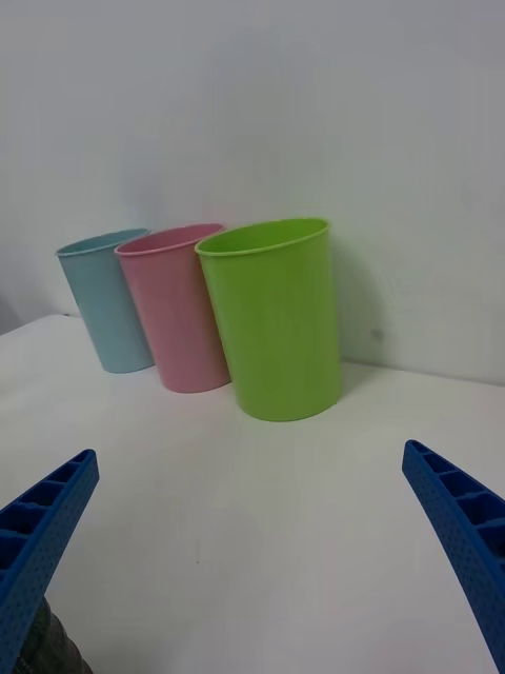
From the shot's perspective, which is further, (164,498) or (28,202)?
(28,202)

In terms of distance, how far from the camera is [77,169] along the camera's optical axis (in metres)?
0.82

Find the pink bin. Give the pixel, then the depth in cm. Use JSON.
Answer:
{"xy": [178, 309], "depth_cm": 57.8}

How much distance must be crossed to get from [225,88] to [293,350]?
37.1cm

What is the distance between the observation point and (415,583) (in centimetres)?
31.3

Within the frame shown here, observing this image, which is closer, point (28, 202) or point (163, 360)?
point (163, 360)

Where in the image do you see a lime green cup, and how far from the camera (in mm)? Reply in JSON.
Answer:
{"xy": [276, 315], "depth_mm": 469}

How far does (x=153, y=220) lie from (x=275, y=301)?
15.95 inches

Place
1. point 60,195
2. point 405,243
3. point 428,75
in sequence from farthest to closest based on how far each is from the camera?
point 60,195 → point 405,243 → point 428,75

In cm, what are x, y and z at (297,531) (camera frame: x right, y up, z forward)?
(4.5, -17.4, 37.5)

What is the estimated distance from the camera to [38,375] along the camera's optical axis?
0.81 m

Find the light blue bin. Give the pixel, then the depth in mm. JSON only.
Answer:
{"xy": [104, 300], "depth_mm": 684}

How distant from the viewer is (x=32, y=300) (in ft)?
4.07

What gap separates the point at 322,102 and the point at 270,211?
0.16 m

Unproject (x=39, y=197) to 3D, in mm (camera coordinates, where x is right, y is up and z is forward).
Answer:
(-485, 332, 954)

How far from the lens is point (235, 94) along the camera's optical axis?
55.4 cm

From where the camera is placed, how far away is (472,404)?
0.49 metres

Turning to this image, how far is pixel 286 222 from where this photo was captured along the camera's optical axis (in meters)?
0.56

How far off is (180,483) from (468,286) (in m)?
0.41

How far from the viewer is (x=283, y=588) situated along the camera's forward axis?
329 mm
